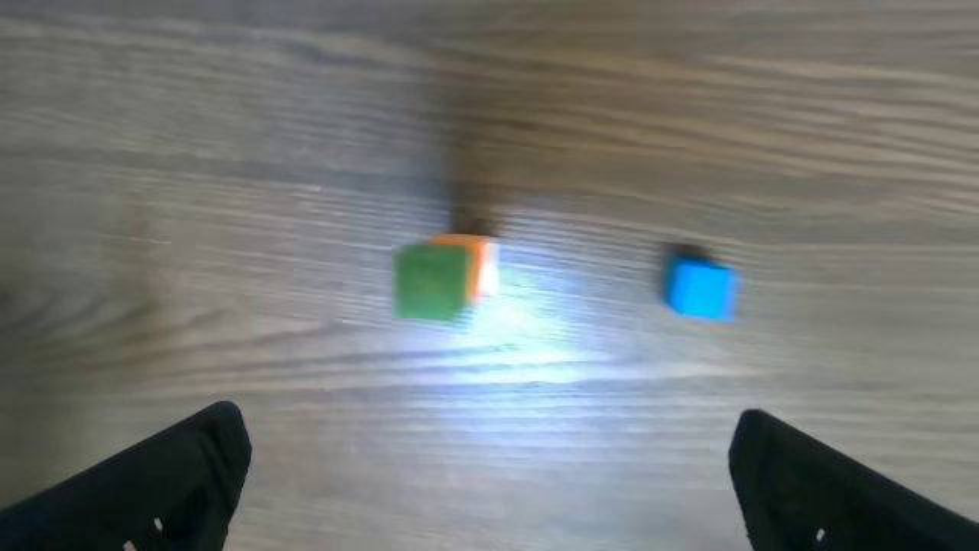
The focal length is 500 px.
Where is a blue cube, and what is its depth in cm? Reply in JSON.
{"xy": [701, 282], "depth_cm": 24.5}
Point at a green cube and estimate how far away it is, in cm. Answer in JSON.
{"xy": [433, 267], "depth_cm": 17.7}
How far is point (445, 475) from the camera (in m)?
0.31
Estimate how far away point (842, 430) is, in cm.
27.9
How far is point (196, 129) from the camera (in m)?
0.28
